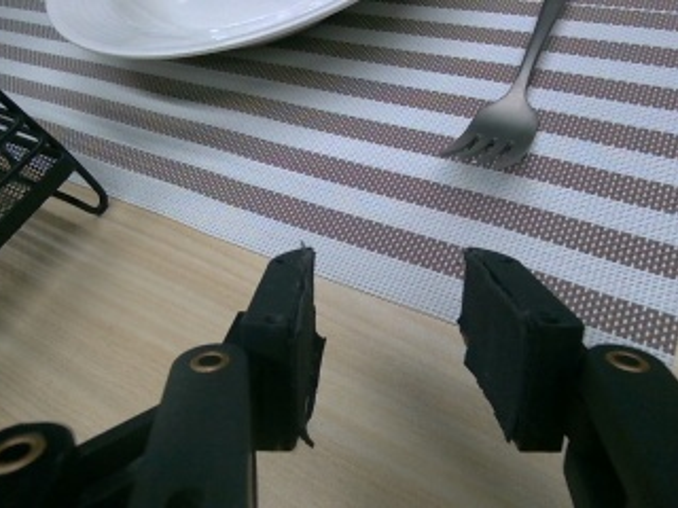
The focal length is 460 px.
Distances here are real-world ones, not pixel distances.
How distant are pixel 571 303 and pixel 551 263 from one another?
0.045 ft

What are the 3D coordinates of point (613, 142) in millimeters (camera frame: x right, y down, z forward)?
(95, -38, 156)

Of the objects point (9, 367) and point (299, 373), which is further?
point (9, 367)

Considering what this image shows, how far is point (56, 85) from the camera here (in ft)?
0.827

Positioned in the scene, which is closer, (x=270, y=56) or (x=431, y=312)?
(x=431, y=312)

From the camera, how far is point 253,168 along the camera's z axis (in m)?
0.185

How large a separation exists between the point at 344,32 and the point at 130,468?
0.695 ft

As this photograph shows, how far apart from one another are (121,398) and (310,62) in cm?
16.1

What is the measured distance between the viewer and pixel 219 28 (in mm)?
232

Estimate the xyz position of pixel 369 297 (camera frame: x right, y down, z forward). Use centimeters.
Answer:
(1.0, 1.4, 14.4)

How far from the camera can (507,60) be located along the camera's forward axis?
188mm

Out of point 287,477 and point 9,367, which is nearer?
point 287,477

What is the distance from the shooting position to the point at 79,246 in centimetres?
18.3

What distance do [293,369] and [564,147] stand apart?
135 millimetres

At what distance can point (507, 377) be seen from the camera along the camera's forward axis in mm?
75

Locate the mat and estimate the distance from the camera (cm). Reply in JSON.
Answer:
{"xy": [579, 191], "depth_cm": 14.8}

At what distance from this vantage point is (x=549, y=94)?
0.173 m

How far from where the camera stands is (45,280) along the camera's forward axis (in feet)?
0.583
